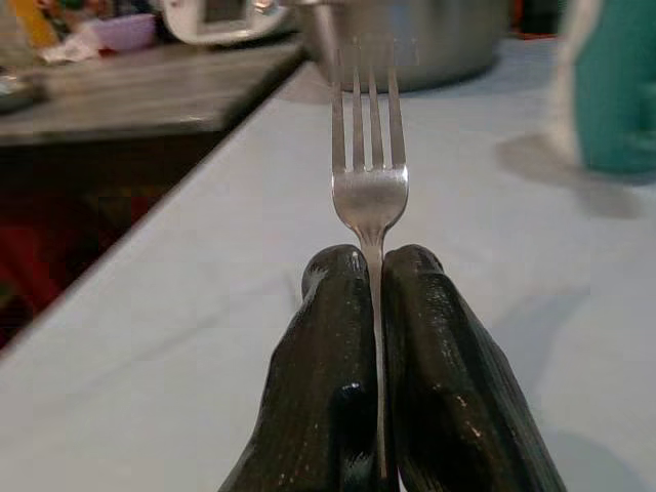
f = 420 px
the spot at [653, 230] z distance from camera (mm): 214
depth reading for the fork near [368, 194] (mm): 123
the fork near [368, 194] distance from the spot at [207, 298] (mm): 117
